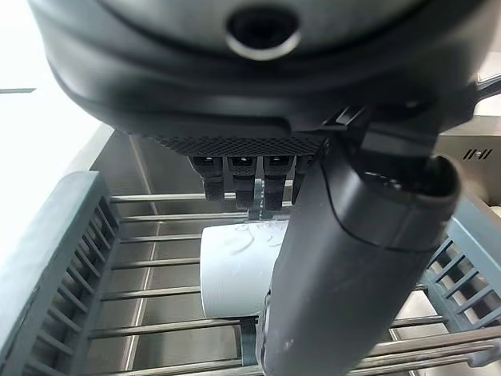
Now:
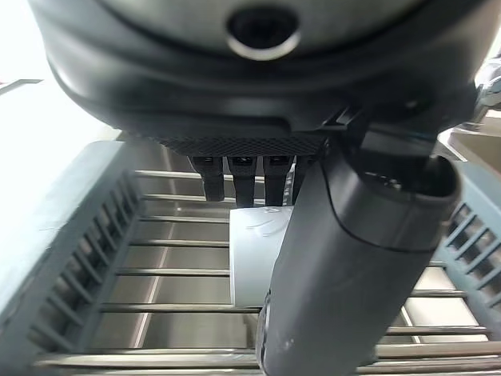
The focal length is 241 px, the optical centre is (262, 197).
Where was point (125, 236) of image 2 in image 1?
[107, 261]
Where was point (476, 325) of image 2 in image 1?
[436, 314]
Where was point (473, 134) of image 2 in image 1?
hidden
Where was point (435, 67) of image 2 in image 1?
on the gripper
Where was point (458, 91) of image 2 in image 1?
on the gripper
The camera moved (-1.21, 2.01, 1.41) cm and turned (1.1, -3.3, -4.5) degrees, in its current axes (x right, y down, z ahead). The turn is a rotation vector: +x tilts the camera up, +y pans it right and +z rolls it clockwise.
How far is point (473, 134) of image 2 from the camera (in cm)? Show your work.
Match in image 1: hidden, so can't triangulate
Depth by eye ≈ 33.7 cm
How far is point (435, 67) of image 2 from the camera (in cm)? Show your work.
Match in image 1: it moves with the camera, so can't triangulate
Depth by eye ≈ 4.6 cm
